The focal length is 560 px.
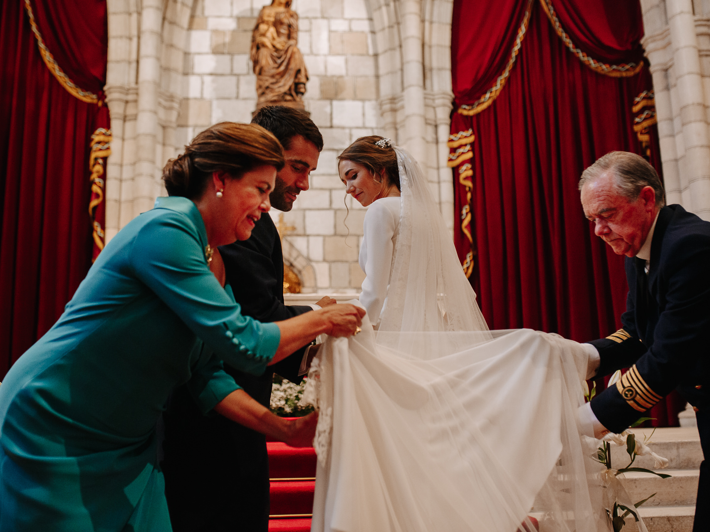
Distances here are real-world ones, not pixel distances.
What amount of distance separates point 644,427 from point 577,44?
4354 mm

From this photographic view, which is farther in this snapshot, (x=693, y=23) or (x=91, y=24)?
(x=91, y=24)

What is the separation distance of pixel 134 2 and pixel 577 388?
733cm

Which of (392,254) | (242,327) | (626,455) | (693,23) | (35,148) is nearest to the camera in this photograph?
(242,327)

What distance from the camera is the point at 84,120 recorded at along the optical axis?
6.80 metres

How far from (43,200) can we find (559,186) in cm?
601

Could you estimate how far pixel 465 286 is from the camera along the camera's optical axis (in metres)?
2.57

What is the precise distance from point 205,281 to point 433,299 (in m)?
1.44

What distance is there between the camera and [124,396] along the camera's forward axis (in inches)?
49.8

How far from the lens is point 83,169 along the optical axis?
6.70m

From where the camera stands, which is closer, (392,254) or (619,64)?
(392,254)

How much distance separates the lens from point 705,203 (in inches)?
205

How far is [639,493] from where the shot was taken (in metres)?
3.45

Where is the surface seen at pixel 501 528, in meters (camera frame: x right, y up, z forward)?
(0.43, -0.77, 1.63)

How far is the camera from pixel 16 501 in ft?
3.85

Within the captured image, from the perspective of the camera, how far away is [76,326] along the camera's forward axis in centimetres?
125

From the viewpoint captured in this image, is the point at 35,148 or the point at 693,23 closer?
the point at 693,23

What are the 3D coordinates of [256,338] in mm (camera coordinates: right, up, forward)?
(-230, -169, 1286)

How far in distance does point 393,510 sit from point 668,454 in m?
3.17

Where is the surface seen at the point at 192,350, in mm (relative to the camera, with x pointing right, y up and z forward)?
(-419, -220, 1430)

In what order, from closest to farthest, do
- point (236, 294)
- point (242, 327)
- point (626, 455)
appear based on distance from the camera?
1. point (242, 327)
2. point (236, 294)
3. point (626, 455)

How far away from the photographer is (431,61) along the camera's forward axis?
717cm

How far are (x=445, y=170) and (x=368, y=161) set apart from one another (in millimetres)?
4328
